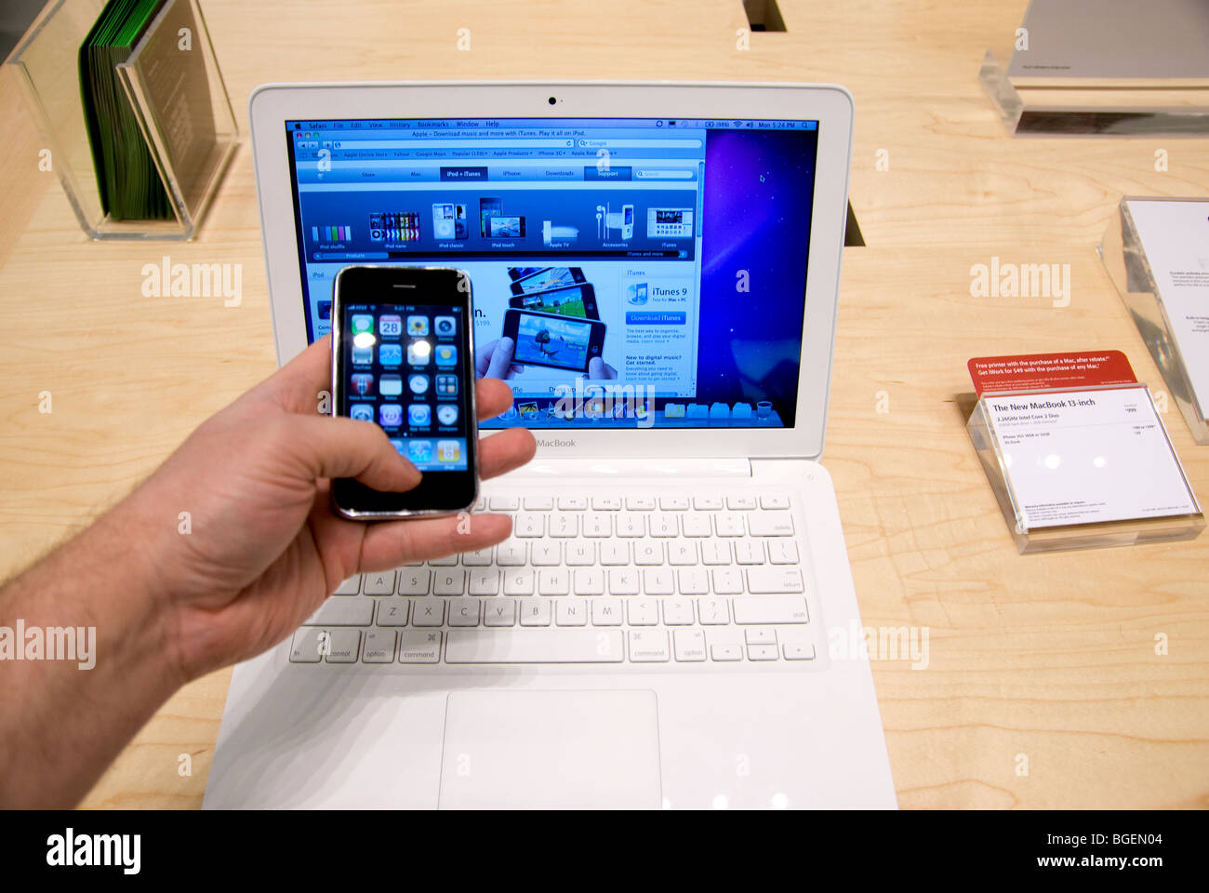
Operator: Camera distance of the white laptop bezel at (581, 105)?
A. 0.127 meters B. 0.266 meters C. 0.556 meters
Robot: C. 0.556 meters
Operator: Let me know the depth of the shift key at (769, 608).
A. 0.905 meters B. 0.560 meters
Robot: B. 0.560 meters
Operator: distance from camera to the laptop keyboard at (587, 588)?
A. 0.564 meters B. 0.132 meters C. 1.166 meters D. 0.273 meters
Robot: A. 0.564 meters
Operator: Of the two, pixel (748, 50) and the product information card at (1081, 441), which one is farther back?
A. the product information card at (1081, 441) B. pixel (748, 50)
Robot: B. pixel (748, 50)
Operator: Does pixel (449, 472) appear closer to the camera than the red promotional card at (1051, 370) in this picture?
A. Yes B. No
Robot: A. Yes
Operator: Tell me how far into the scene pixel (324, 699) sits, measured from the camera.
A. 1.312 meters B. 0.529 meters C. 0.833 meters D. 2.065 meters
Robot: B. 0.529 meters
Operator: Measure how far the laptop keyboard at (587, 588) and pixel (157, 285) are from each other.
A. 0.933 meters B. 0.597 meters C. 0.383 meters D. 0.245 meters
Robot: C. 0.383 meters
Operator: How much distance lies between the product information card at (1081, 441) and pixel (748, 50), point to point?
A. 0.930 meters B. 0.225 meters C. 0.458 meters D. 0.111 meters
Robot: C. 0.458 meters
